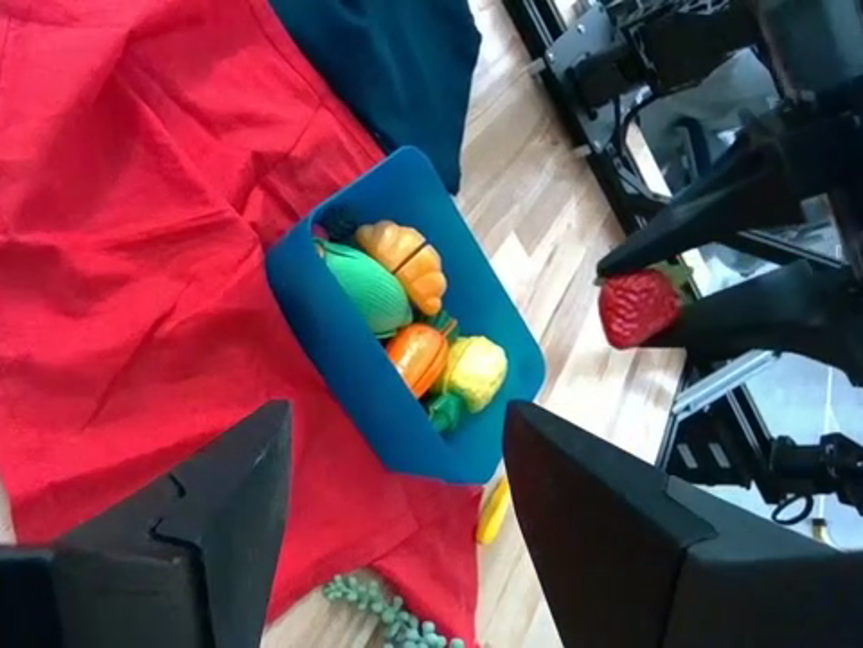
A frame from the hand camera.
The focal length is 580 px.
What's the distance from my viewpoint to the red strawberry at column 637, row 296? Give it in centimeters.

23.4 centimeters

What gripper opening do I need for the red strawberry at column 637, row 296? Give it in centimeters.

3.2 centimeters

